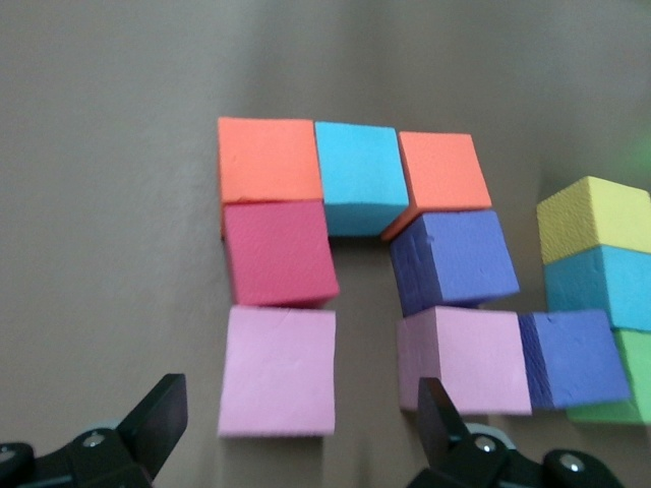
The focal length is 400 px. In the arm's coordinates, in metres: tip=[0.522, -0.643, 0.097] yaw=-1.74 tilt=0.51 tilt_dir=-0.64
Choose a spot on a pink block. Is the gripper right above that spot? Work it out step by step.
Pink block: at (279, 371)
Spot straight below the gripper: (288, 398)
Error right in the picture ≈ -0.005 m
Error up in the picture ≈ 0.013 m
Picture right, in the arm's axes = (cos(yaw), sin(yaw)) = (cos(-1.74), sin(-1.74)) = (-0.168, -0.986)
Picture up, in the arm's axes = (-sin(yaw), cos(yaw)) = (0.986, -0.168)
Move = error right * picture right + error up * picture up = -0.005 * (-0.168, -0.986) + 0.013 * (0.986, -0.168) = (0.014, 0.003) m
New position = tip + move = (0.522, -0.643) + (0.014, 0.003) = (0.536, -0.640) m
Distance to move = sqrt(0.014^2 + 0.003^2) = 0.014 m
Lined up (within 0.02 m)? 0.014 < 0.02, so yes
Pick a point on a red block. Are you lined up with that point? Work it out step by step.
Red block: at (281, 264)
Spot straight below the gripper: (288, 398)
Error right in the picture ≈ -0.006 m
Error up in the picture ≈ 0.072 m
Picture right, in the arm's axes = (cos(yaw), sin(yaw)) = (cos(-1.74), sin(-1.74)) = (-0.168, -0.986)
Picture up, in the arm's axes = (-sin(yaw), cos(yaw)) = (0.986, -0.168)
Move = error right * picture right + error up * picture up = -0.006 * (-0.168, -0.986) + 0.072 * (0.986, -0.168) = (0.072, -0.006) m
New position = tip + move = (0.522, -0.643) + (0.072, -0.006) = (0.594, -0.649) m
Distance to move = sqrt(0.072^2 + (-0.006)^2) = 0.072 m
Lined up (within 0.02 m)? 0.072 >= 0.02, so no
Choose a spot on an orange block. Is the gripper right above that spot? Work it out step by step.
Orange block: at (444, 177)
Spot straight below the gripper: (288, 398)
Error right in the picture ≈ 0.105 m
Error up in the picture ≈ 0.143 m
Picture right, in the arm's axes = (cos(yaw), sin(yaw)) = (cos(-1.74), sin(-1.74)) = (-0.168, -0.986)
Picture up, in the arm's axes = (-sin(yaw), cos(yaw)) = (0.986, -0.168)
Move = error right * picture right + error up * picture up = 0.105 * (-0.168, -0.986) + 0.143 * (0.986, -0.168) = (0.123, -0.128) m
New position = tip + move = (0.522, -0.643) + (0.123, -0.128) = (0.645, -0.771) m
Distance to move = sqrt(0.123^2 + (-0.128)^2) = 0.178 m
Lined up (within 0.02 m)? 0.178 >= 0.02, so no
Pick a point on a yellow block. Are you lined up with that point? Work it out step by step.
Yellow block: at (595, 212)
Spot straight below the gripper: (288, 398)
Error right in the picture ≈ 0.238 m
Error up in the picture ≈ 0.130 m
Picture right, in the arm's axes = (cos(yaw), sin(yaw)) = (cos(-1.74), sin(-1.74)) = (-0.168, -0.986)
Picture up, in the arm's axes = (-sin(yaw), cos(yaw)) = (0.986, -0.168)
Move = error right * picture right + error up * picture up = 0.238 * (-0.168, -0.986) + 0.130 * (0.986, -0.168) = (0.088, -0.257) m
New position = tip + move = (0.522, -0.643) + (0.088, -0.257) = (0.610, -0.900) m
Distance to move = sqrt(0.088^2 + (-0.257)^2) = 0.272 m
Lined up (within 0.02 m)? 0.272 >= 0.02, so no
